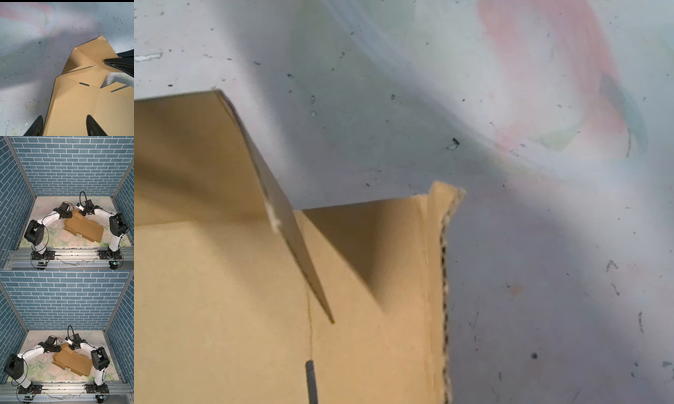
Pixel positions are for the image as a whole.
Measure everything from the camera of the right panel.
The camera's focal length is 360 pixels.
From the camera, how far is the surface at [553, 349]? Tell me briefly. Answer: 17.6 centimeters or so.
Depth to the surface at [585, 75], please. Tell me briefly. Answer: Estimated at 23.0 centimeters.
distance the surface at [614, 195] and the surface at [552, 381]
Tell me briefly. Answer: Straight line: 10.6 centimeters.
